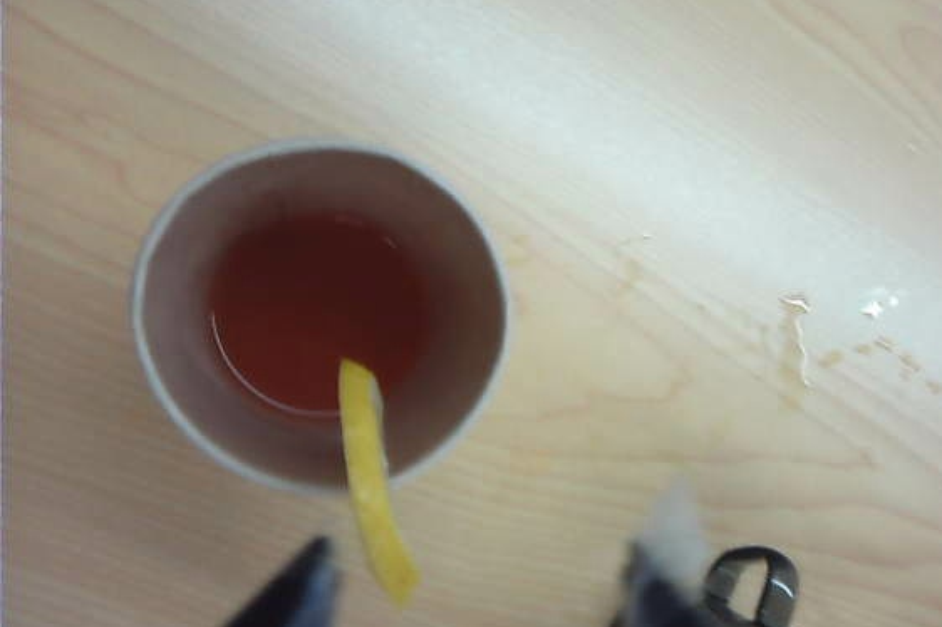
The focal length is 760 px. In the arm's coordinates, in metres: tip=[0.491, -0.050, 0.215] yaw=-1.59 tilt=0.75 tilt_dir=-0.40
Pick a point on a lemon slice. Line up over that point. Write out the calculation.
Lemon slice: at (389, 559)
Where the gripper would land: (409, 509)
Gap right in the image ≈ -0.003 m
Gap up in the image ≈ -0.008 m
Image right, in the arm's axes = (cos(yaw), sin(yaw)) = (cos(-1.59), sin(-1.59)) = (-0.019, -1.000)
Image up, in the arm's axes = (-sin(yaw), cos(yaw)) = (1.000, -0.019)
Move = gap right × image right + gap up × image up = -0.003 × (-0.019, -1.000) + (-0.008) × (1.000, -0.019) = (-0.008, 0.003) m
New position = tip + move = (0.491, -0.050) + (-0.008, 0.003) = (0.483, -0.047) m
Length of the move = √((-0.008)² + 0.003²) = 0.009 m
Lined up already (within 0.02 m)? 0.009 < 0.02, so yes
